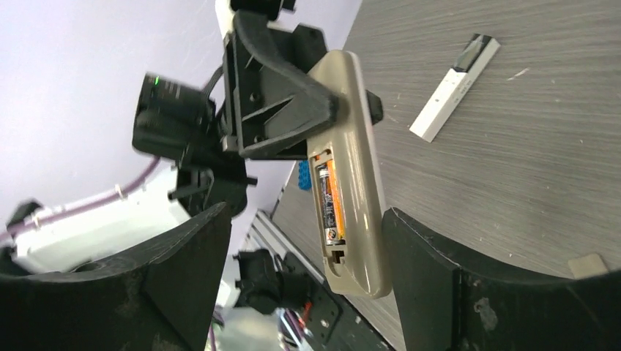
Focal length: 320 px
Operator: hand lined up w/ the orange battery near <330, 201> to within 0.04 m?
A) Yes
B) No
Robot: A
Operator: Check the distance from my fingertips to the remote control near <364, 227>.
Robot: 0.029 m
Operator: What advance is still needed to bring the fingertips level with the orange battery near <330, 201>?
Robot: 0.015 m
